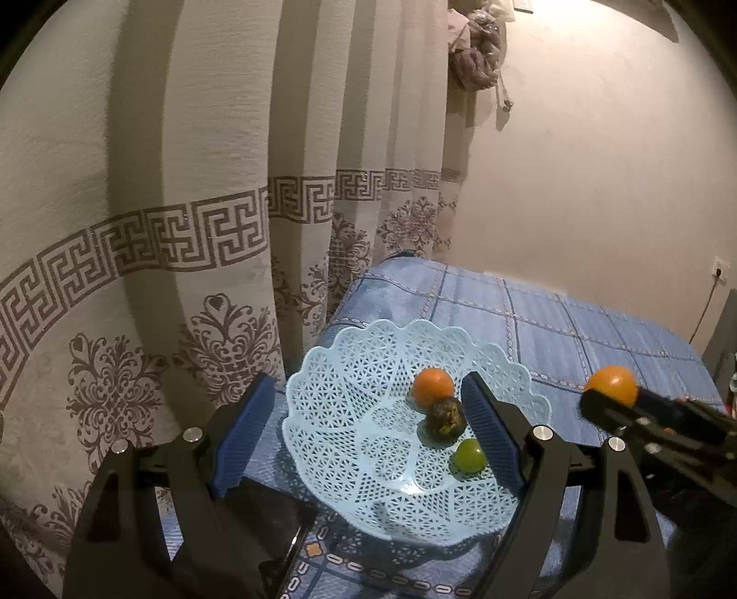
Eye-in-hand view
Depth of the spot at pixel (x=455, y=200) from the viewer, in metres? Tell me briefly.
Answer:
From the viewpoint of this photo, the spot at pixel (x=455, y=200) is 1.045 m away.
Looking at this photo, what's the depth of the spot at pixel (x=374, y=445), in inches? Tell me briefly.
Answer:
The spot at pixel (x=374, y=445) has a depth from the camera of 8.5 in.
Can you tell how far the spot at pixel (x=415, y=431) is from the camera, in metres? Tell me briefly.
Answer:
The camera sees the spot at pixel (x=415, y=431) at a depth of 0.230 m.
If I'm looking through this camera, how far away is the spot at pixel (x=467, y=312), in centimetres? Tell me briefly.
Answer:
Along the camera's viewing axis, the spot at pixel (x=467, y=312) is 40.0 cm out.
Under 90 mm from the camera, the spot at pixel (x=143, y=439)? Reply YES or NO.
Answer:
NO
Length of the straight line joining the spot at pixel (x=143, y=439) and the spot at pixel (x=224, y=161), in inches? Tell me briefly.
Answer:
Going straight from the spot at pixel (x=143, y=439) to the spot at pixel (x=224, y=161) covers 10.4 in.
